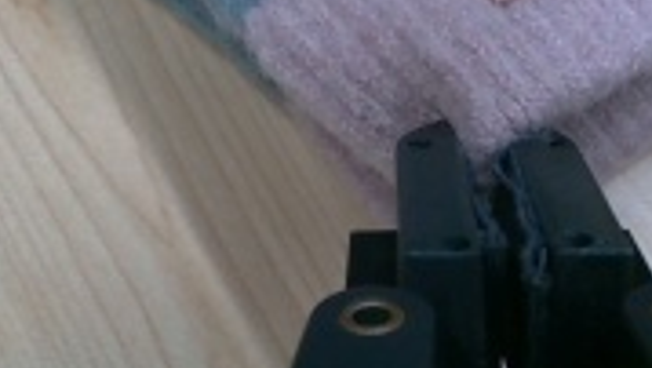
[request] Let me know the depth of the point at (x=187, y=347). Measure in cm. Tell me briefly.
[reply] Roughly 14.5 cm.
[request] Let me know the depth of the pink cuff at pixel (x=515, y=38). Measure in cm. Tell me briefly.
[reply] 11.3 cm, roughly.
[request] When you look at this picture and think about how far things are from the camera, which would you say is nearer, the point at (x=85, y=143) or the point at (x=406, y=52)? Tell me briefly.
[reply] The point at (x=406, y=52) is closest.
